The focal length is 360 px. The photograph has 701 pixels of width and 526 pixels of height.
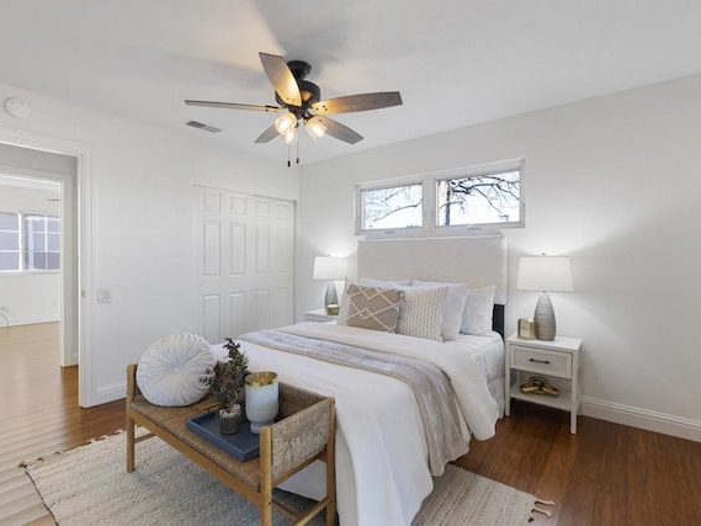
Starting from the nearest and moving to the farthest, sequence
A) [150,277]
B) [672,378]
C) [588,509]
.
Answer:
1. [588,509]
2. [672,378]
3. [150,277]

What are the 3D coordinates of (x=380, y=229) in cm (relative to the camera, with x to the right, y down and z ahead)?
(34, -39, 422)

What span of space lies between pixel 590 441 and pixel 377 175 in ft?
10.0

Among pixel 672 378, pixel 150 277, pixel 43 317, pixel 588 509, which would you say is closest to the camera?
pixel 588 509

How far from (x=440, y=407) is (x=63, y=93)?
3.50m

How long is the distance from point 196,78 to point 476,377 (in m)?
2.74

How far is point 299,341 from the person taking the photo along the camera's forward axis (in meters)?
2.51

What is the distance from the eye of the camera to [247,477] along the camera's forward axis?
1352 mm

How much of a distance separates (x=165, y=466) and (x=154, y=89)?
2621 millimetres

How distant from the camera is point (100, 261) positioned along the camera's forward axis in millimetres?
3022

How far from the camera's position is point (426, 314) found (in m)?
2.76

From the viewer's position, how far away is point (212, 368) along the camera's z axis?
197cm

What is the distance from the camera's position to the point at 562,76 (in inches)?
101

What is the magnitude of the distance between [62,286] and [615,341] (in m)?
5.51

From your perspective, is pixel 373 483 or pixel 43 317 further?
pixel 43 317

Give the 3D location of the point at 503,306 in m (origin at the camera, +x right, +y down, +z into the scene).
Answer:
(1.37, 0.39, 3.27)

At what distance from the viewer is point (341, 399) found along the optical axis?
162cm

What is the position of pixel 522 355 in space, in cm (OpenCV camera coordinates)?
(133, 71, 282)

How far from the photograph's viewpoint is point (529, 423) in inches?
111

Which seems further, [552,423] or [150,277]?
[150,277]

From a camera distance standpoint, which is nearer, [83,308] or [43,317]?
[83,308]

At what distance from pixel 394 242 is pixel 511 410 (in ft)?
6.26

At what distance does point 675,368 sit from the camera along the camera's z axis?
263 centimetres
